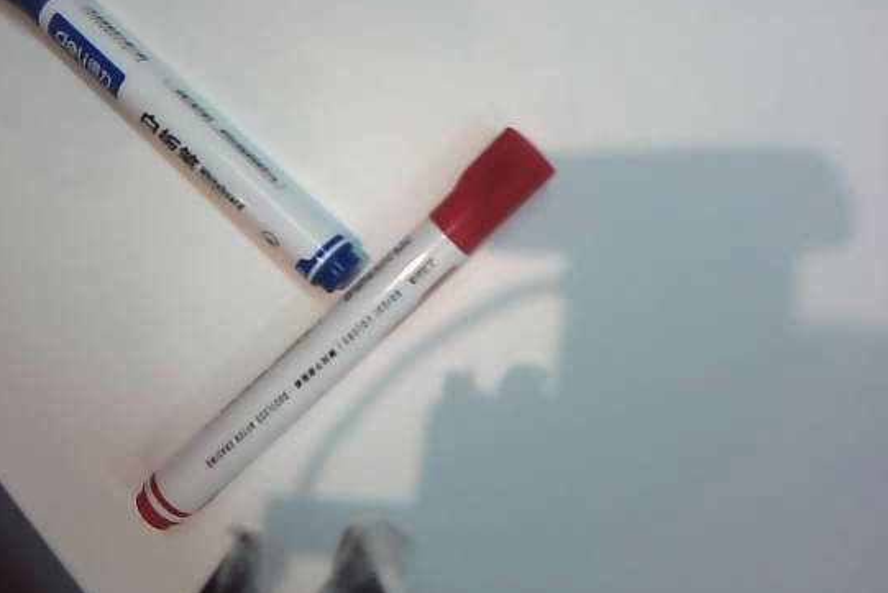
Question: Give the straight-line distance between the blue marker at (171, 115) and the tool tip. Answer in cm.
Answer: Something like 13.8 cm.

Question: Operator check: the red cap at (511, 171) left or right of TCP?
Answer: Right for the red cap at (511, 171).

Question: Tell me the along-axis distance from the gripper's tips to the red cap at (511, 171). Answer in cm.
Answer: The red cap at (511, 171) is 10.7 cm ahead.

